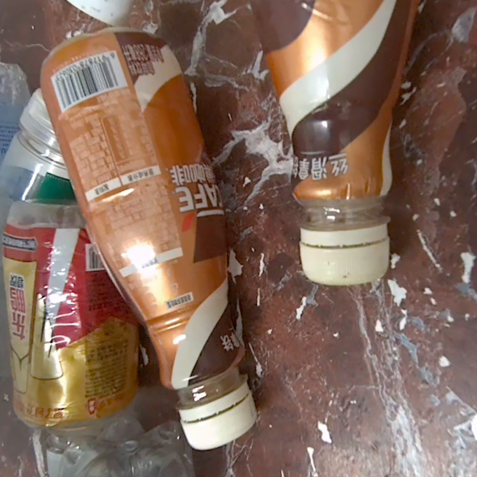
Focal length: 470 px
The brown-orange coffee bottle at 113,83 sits 7.2 inches from the camera.
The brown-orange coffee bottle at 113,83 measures 2.0 inches across.
